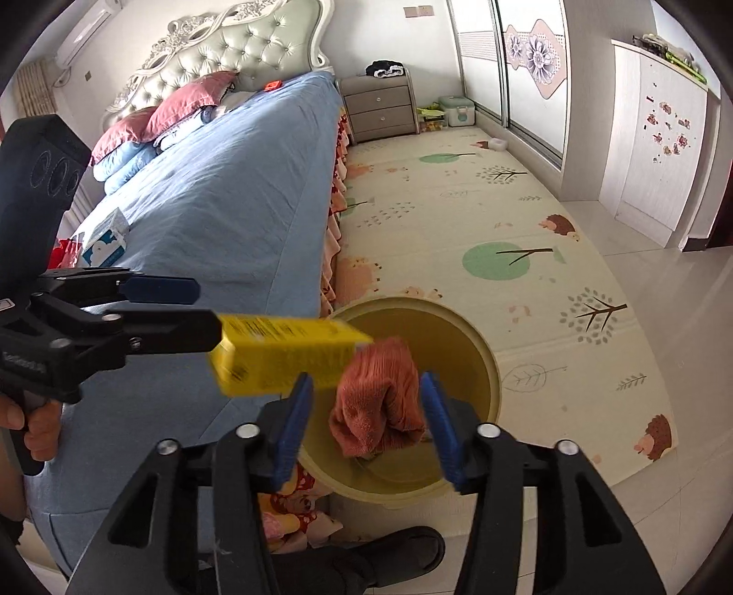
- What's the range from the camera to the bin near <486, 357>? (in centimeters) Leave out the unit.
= 33.1
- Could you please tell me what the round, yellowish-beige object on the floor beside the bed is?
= It is a round basin.
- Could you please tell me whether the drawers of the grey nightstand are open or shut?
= The drawers of the nightstand are shut.
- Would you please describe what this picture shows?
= A gripper with blue-tipped jaws is seen in a bedroom with a reddish-brown cloth and a yellow box in front of it, next to a bed with a blue cover and a patterned floor mat.
